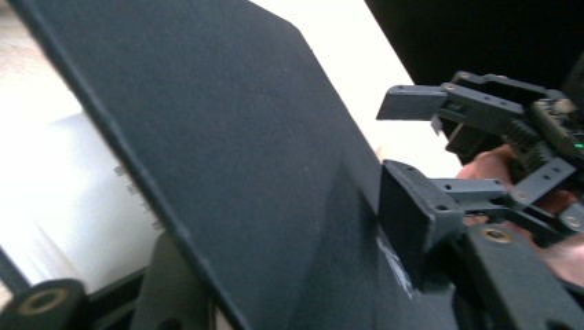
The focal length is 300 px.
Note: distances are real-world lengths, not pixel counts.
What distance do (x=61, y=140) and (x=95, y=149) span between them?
0.010m

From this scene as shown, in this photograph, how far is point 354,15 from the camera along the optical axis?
36.8cm

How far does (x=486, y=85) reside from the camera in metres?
0.202

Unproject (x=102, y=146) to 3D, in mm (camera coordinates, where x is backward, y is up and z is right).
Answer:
(-107, 7, -68)

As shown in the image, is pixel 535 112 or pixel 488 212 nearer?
pixel 488 212

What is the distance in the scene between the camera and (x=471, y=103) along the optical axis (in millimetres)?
185

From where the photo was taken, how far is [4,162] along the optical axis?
87 millimetres

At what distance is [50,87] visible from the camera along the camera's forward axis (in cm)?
10.2

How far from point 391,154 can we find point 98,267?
0.826 ft

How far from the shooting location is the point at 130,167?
4.6cm

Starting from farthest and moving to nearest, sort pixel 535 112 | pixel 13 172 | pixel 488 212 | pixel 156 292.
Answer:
pixel 535 112 → pixel 488 212 → pixel 13 172 → pixel 156 292

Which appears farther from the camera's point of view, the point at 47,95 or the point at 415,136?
the point at 415,136

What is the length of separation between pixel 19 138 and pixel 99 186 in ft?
0.085

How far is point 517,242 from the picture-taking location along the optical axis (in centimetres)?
6.4

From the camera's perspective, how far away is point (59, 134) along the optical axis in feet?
0.325

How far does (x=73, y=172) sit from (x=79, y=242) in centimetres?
2.3

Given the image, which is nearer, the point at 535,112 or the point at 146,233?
the point at 146,233

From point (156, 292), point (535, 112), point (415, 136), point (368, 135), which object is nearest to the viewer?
point (156, 292)

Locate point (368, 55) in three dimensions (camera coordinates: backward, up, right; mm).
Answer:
(-347, 128, 89)

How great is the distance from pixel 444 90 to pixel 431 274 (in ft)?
0.487

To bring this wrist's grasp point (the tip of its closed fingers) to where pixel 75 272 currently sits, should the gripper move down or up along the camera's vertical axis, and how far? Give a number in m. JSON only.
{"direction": "down", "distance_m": 0.025}

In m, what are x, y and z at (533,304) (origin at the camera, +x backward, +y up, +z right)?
(-0.048, -0.023, 0.039)

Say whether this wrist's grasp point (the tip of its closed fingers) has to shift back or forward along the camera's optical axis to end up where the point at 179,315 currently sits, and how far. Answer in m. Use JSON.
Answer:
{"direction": "back", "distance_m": 0.064}

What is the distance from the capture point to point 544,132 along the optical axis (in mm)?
173

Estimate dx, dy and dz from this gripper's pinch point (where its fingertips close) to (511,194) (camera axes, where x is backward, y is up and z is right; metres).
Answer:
(-0.027, -0.006, 0.094)

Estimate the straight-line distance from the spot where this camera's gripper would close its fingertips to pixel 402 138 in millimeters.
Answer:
240

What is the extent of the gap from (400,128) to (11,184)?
0.318m
